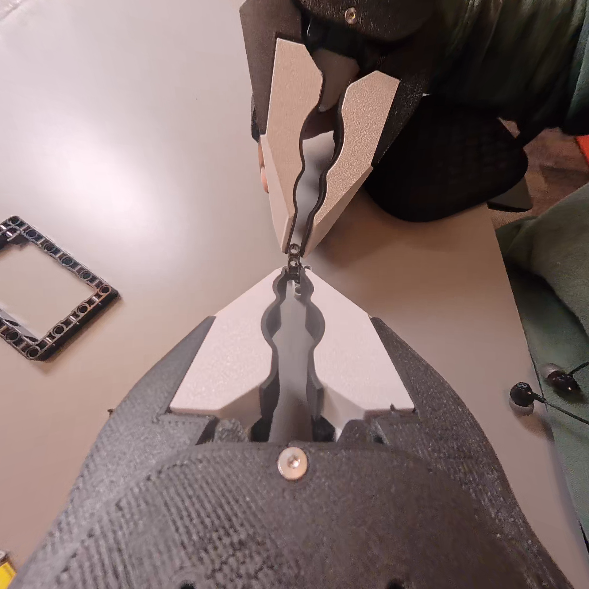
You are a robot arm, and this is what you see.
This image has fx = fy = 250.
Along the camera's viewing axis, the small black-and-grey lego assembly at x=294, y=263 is 153 mm out.
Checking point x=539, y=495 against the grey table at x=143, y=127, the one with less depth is point x=539, y=495.
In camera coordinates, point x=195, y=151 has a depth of 214 mm.
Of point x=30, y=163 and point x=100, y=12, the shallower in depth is point x=30, y=163.
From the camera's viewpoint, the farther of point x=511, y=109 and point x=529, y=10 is point x=511, y=109.
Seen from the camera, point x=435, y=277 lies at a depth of 204 mm.
